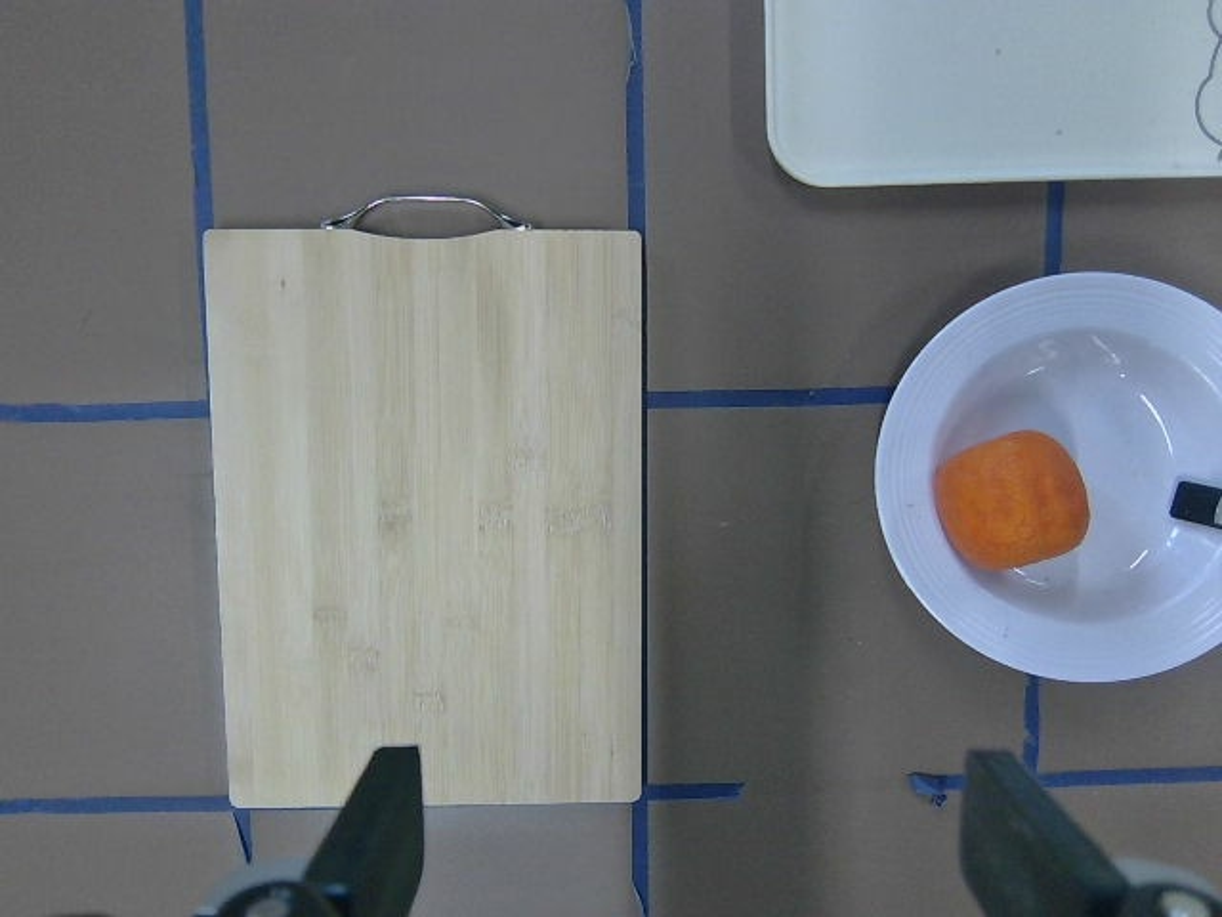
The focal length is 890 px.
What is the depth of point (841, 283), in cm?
51.5
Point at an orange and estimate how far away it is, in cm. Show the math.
Location: (1012, 491)
Edge pixels: (942, 524), (1081, 478)
Span in pixels = √((1081 − 942)² + (524 − 478)²) = 146 px
Actual span ≈ 8.4 cm
Depth = focal length × actual span ÷ span in pixels = 890 × 8.4 ÷ 146 = 51.2 cm
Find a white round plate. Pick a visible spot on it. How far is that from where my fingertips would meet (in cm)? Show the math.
Where the fingertips would meet: at (684, 779), depth ≈ 16.0 cm
White round plate: at (1100, 362), depth ≈ 49.8 cm
Forward = object depth − fingertip depth = 49.8 − 16.0 = 33.8 cm
Right of the fingertips ≈ 26.0 cm
Down from the fingertips ≈ -11.4 cm
Straight-line distance = √(forward² + right² + down²) = √(33.8² + 26.0² + (-11.4)²) = 44.1 cm
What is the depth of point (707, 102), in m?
0.500
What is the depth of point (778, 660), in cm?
53.8
